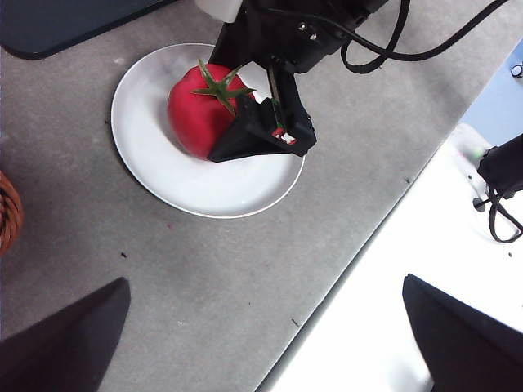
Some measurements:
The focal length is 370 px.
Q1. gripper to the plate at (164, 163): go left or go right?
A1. left

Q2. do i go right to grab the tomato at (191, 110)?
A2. no

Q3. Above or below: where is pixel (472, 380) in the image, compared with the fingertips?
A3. below

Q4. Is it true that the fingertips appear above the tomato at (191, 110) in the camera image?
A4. no

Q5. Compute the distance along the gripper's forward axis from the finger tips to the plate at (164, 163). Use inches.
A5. around 8.7 inches

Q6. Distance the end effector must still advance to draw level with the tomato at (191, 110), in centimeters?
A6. around 20.7 centimeters

